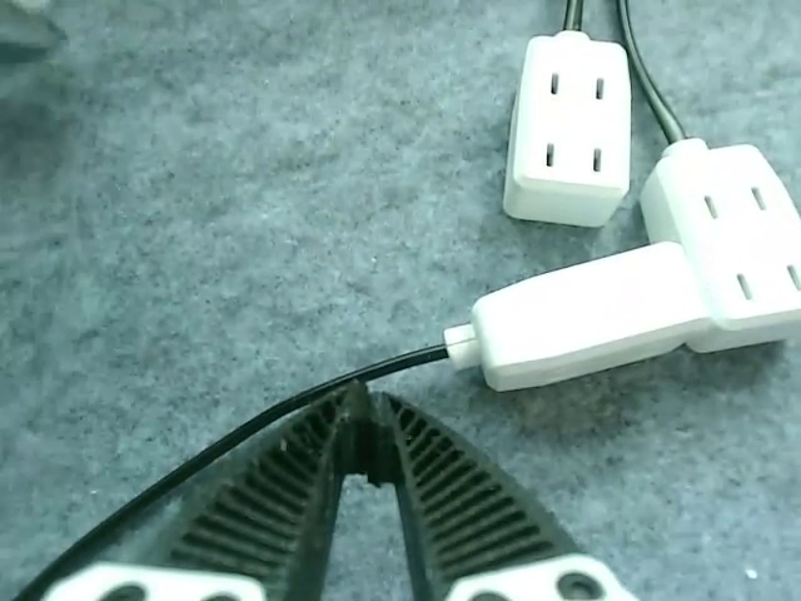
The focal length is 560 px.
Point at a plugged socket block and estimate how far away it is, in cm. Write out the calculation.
Position in the image: (719, 200)
Opposite edges: (710, 150), (742, 345)
Apparent size = √((742 − 710)² + (345 − 150)²) = 198 px
Physical size ≈ 5.0 cm
Depth = focal length × physical size / apparent size = 560 × 5.0 / 198 = 14.1 cm
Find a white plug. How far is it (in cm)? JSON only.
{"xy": [568, 162], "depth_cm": 14.3}
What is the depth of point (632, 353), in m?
0.130
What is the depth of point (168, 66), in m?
0.183
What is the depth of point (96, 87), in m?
0.181
